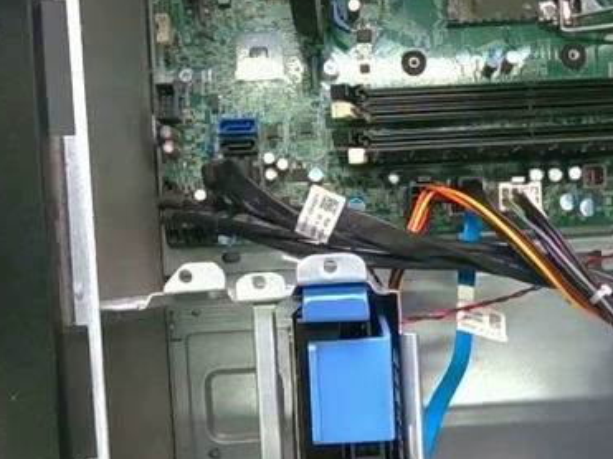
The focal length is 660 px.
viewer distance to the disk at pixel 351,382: 16.3 cm.
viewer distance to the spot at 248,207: 25.4 cm.
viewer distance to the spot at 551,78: 30.8 cm.
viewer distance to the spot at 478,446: 31.4 cm.
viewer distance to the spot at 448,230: 30.4 cm.
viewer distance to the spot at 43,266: 15.2 cm.
